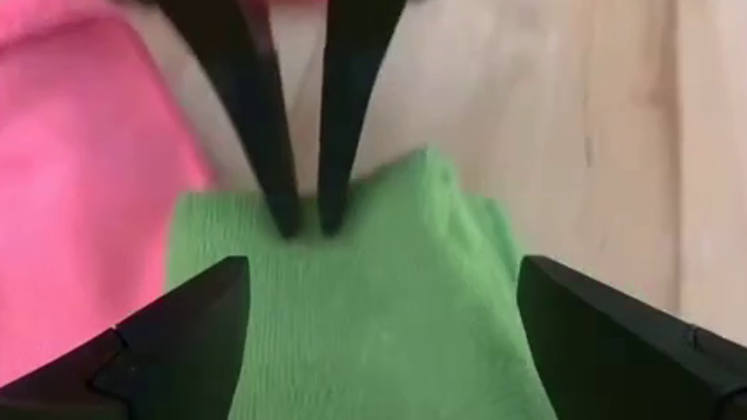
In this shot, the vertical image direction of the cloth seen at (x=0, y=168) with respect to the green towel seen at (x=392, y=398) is up.
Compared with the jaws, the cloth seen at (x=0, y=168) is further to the left in the image.
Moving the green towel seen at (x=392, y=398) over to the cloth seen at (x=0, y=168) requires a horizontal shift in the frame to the left.
